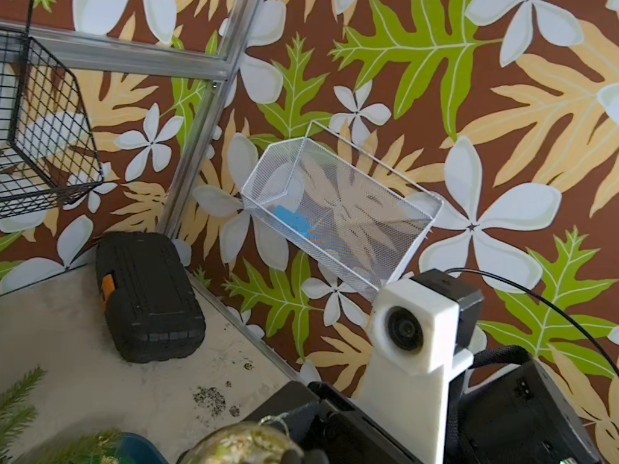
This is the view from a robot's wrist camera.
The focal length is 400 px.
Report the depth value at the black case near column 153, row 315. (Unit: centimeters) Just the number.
65.5
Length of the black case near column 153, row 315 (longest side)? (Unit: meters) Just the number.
0.243
